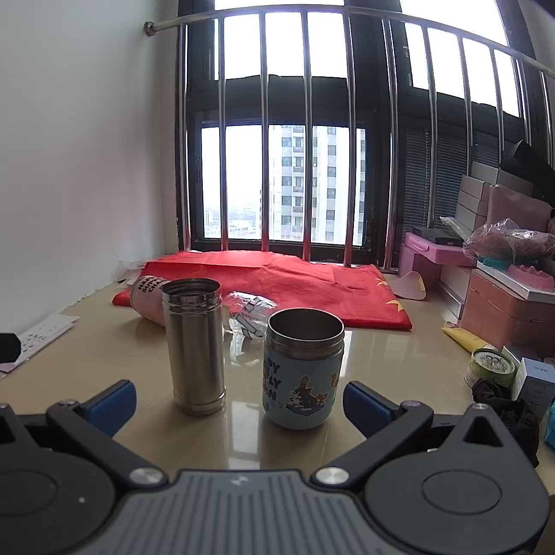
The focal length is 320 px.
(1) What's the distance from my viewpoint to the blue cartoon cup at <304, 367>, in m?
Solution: 0.289 metres
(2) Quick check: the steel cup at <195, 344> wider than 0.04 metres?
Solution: yes
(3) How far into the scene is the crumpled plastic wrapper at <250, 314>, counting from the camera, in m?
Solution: 0.514 metres
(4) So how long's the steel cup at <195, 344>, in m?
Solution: 0.160 metres
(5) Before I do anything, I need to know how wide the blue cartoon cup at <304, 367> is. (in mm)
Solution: 78 millimetres
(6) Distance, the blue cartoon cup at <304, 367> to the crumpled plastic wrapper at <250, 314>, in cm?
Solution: 23.4 centimetres
